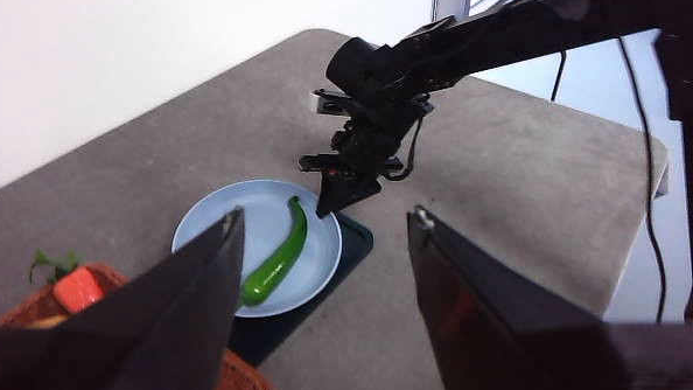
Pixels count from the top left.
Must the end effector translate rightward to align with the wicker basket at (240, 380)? No.
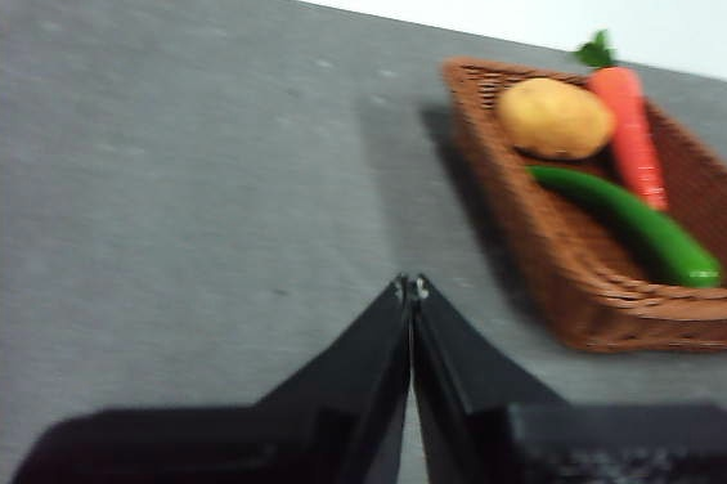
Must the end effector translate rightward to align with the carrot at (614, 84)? Yes.
